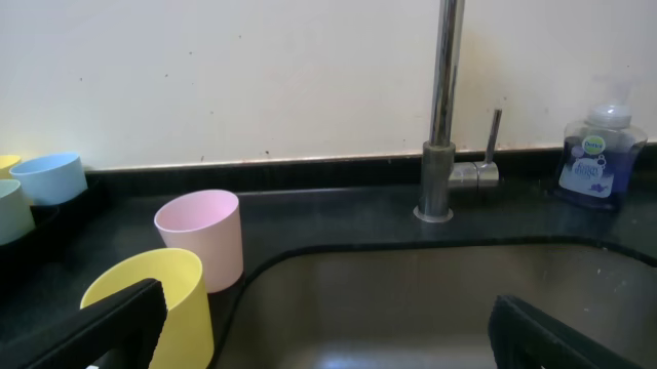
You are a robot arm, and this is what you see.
- If this shot were displayed unmirrored, unlike a selfie preview, is the chrome faucet @ [442, 113] on the right or left of the soap bottle @ [603, 154]?
= left
- If the chrome faucet @ [442, 113] shifted slightly right in the frame, would the horizontal distance between the chrome faucet @ [442, 113] and the soap bottle @ [603, 154] shrink?
= yes
